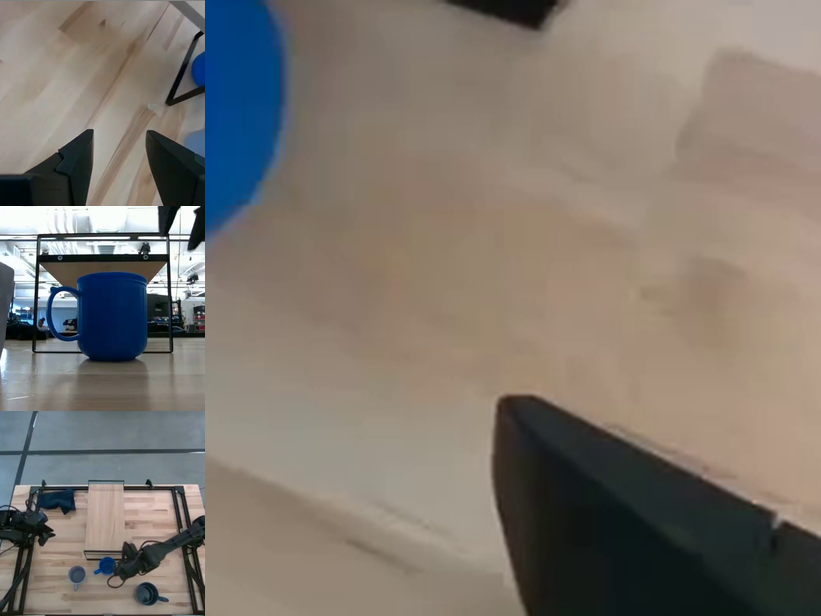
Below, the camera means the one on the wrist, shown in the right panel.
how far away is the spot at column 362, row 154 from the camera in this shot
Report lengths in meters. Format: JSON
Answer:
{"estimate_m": 0.240}
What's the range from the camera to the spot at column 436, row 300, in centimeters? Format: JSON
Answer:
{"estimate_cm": 24.7}
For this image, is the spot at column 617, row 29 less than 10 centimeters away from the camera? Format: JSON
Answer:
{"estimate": false}
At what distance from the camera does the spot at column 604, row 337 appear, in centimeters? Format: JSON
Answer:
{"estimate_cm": 24.9}
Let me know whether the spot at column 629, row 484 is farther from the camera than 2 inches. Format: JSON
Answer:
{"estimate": true}
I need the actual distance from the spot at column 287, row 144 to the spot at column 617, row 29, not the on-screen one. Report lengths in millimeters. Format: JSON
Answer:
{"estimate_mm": 79}
